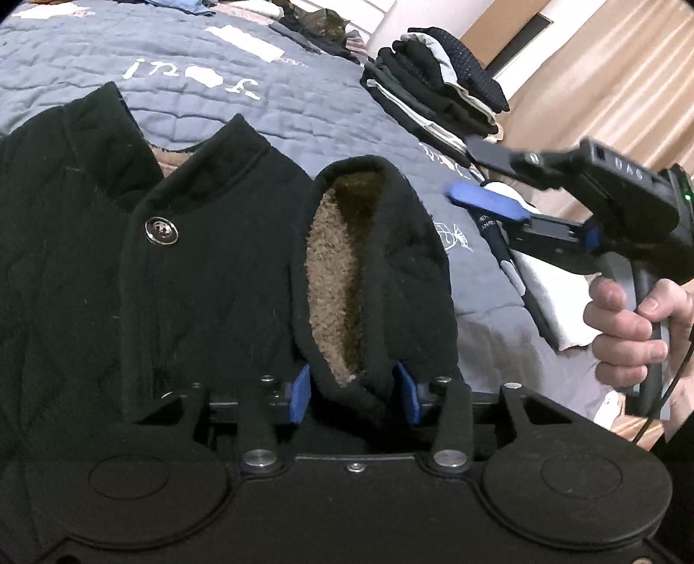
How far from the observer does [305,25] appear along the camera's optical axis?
100.0cm

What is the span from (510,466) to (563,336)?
444 millimetres

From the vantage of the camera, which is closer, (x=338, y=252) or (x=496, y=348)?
(x=338, y=252)

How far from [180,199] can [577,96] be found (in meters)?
1.73

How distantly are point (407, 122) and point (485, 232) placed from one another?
1.186 feet

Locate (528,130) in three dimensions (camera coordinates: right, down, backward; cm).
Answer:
(87.1, -78.5, -133.5)

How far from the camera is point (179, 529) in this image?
36 millimetres

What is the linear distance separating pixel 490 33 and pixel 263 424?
217.1 cm

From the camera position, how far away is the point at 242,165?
0.19 meters

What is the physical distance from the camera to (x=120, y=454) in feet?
0.16

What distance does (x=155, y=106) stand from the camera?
9.55 inches

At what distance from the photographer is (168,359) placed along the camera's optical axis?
0.11 meters

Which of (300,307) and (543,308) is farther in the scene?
(543,308)

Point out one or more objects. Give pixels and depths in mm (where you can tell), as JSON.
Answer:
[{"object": "sleeve cuff", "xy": [373, 278]}, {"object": "grey-blue quilt", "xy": [182, 87], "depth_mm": 289}]

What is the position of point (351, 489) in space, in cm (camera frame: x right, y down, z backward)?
(-0.1, 3.8, -5.3)

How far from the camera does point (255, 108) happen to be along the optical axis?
1.156 ft

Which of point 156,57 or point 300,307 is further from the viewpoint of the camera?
point 156,57

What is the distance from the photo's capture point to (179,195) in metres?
0.15
